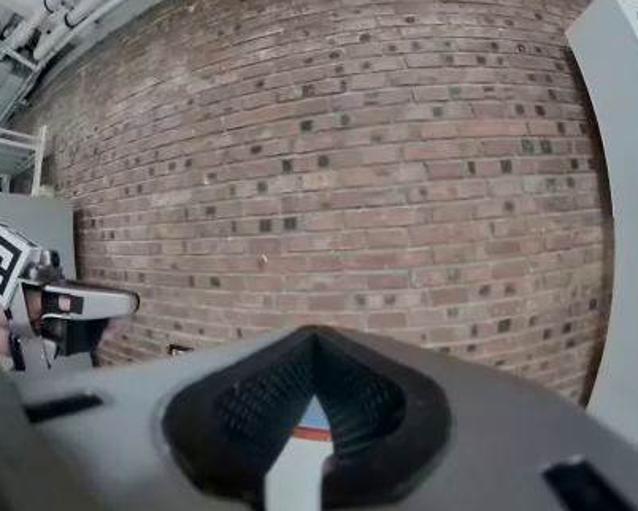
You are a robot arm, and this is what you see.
Depth comparison between the spot at pixel (421, 195) and the spot at pixel (302, 273): which is farther? The spot at pixel (302, 273).
Depth of the spot at pixel (278, 181) from the viewer (centimeters)? 68.4 centimetres.
What distance separates the spot at pixel (197, 91) from the camera (centimeters)? 69.2 centimetres.
How far away from the viewer does the spot at pixel (316, 129) sit (centimeters)? 63.8 centimetres.
distance from camera to the spot at pixel (322, 127) (centimeters)? 63.5 centimetres.
What is the Euclidean distance between the spot at pixel (421, 195) and the spot at pixel (322, 127) (centimeters)? 34.6 centimetres.
How far is the spot at pixel (467, 102) from me, looking through this camera (centimeters)? 54.2 centimetres.
